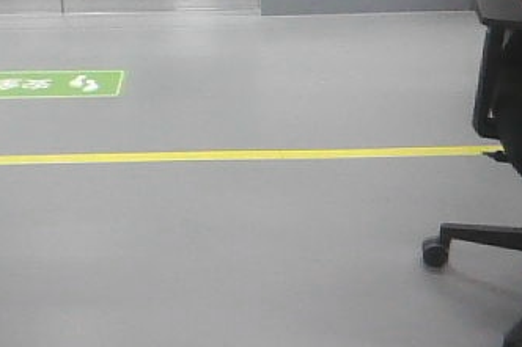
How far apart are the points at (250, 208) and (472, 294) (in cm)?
59.5
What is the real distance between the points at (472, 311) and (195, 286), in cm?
56.4
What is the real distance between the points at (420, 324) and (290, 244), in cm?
37.8
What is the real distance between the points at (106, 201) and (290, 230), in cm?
47.4
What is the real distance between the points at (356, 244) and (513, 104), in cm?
55.9
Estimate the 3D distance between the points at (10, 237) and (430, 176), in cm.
113.9
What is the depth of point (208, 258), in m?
1.762
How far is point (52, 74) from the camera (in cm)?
289.2
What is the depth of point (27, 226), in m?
1.890
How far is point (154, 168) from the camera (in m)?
2.195
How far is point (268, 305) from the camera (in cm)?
160.5
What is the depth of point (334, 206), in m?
1.924
